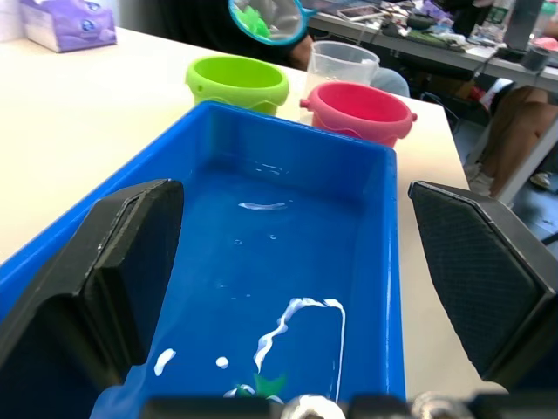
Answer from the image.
how far the surface at (274, 105) from the surface at (540, 75)
Report lengths in meters.
=> 1.06
Estimate the distance from the camera to the surface at (540, 75). Report lengths in meters.
=> 1.01
In this picture, how far from the camera is the surface at (395, 333), in meters?
=> 0.17
